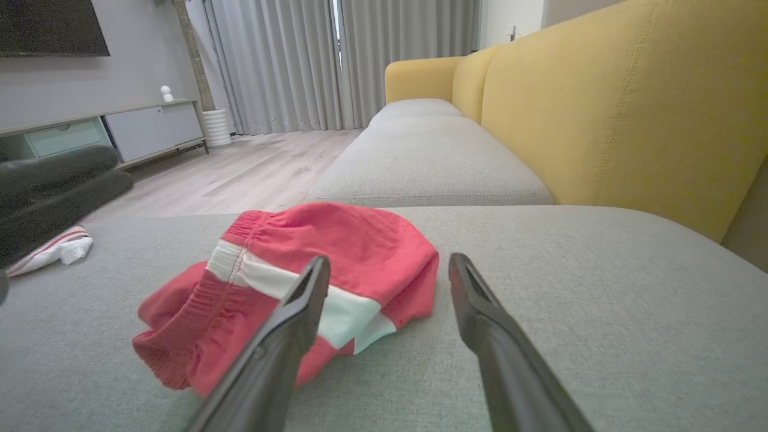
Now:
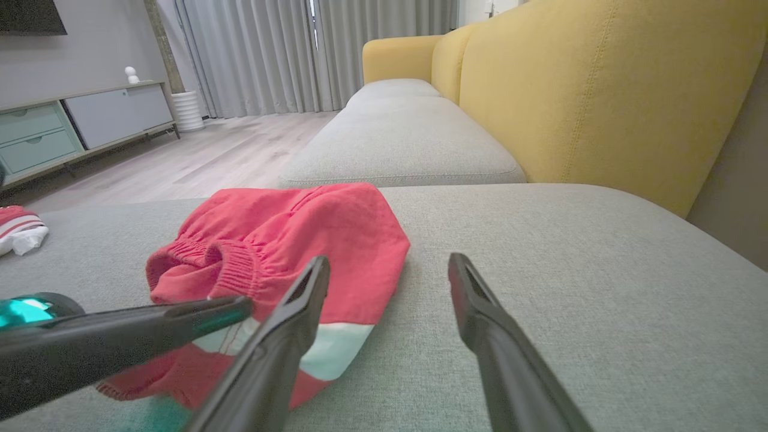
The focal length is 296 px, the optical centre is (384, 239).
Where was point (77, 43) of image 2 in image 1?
[118, 64]
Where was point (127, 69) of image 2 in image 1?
[162, 88]
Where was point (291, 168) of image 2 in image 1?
[319, 186]
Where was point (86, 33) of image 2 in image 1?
[127, 54]
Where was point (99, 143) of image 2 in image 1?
[134, 157]
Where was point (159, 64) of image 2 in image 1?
[193, 84]
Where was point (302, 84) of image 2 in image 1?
[326, 103]
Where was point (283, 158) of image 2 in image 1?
[306, 174]
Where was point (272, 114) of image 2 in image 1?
[296, 131]
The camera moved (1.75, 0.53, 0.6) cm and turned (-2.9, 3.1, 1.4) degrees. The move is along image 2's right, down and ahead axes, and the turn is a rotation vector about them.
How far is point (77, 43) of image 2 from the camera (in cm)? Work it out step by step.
Match in image 1: (118, 64)
Lens distortion: too large to triangulate
Estimated depth ≈ 205.3 cm
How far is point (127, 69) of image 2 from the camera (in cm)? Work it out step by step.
Match in image 1: (162, 88)
Lens distortion: too large to triangulate
Estimated depth ≈ 236.5 cm
